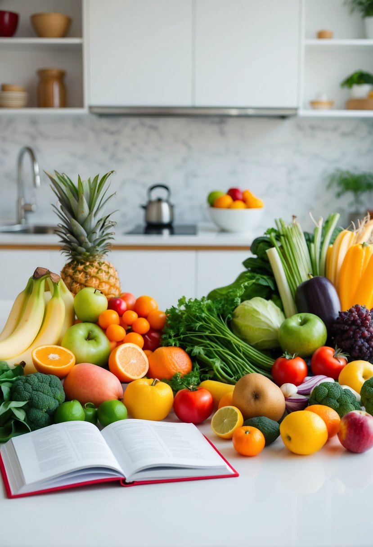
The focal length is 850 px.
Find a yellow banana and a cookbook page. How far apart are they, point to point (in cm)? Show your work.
Yellow banana: pixel (45, 330), depth ≈ 161.4 cm
Cookbook page: pixel (160, 446), depth ≈ 131.0 cm
Gap in the image plane ≈ 27.7 cm
Depth gap = 161.4 - 131.0 = 30.4 cm
Total distance = √(gap in the image plane² + depth gap²) = √(27.7² + 30.4²) = 41.1 cm
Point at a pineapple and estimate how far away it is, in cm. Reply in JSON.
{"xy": [86, 233], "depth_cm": 177.9}
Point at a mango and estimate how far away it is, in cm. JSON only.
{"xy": [92, 384], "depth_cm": 145.9}
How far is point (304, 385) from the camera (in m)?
1.48
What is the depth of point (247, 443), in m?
1.33
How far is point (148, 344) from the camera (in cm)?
166.7
